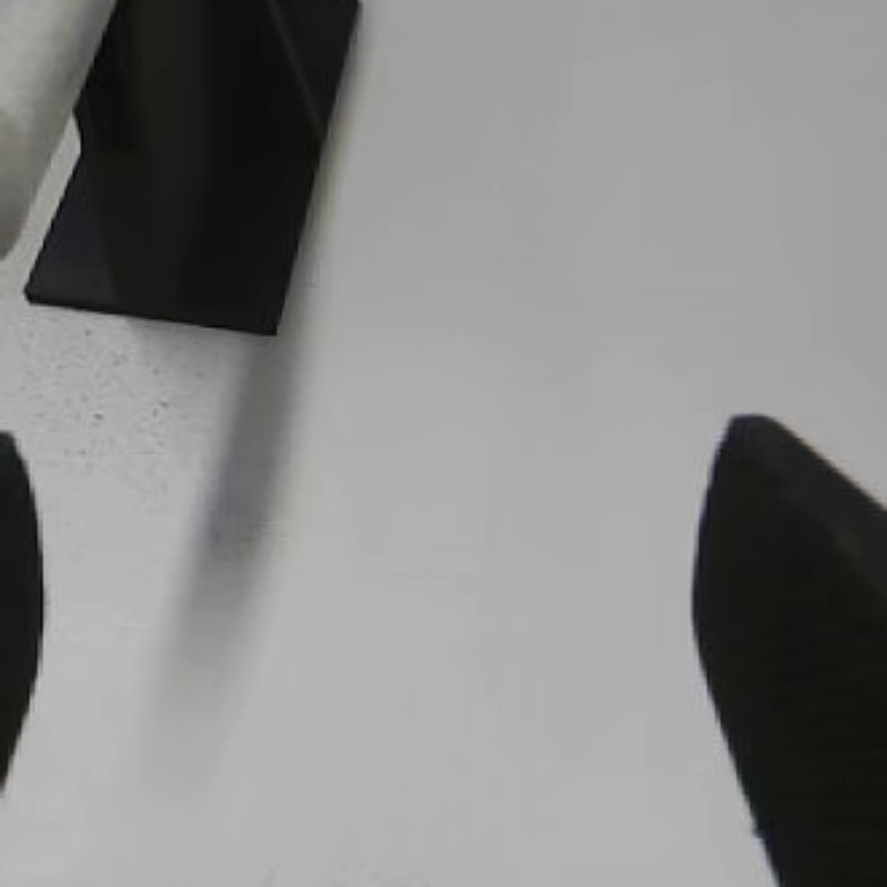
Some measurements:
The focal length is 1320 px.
I need to line up with the knife stand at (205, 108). How far sideways, in millimetres? A rough figure will do.
46 millimetres to the left
How far am I from the knife handle, measured at the fingertips, in millimetres? A rough figure will do.
about 153 millimetres
Give the along-axis distance from the fingertip plane to the knife stand. [millimetres] A rough figure will do.
about 271 millimetres
